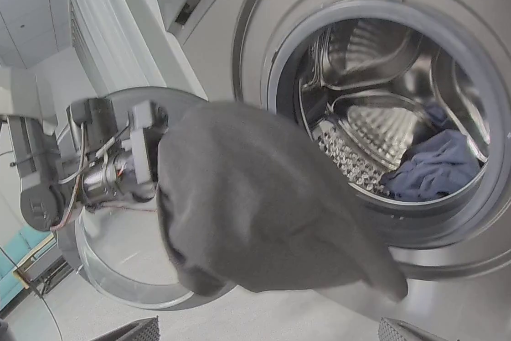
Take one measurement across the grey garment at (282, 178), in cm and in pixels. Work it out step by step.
Actual size ≈ 12.3 cm
Edge pixels: (281, 289), (284, 118)
Apparent size = √((284 - 281)² + (289 - 118)²) = 171 px
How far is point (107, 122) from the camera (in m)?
0.235
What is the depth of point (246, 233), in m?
0.140
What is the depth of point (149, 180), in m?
0.181
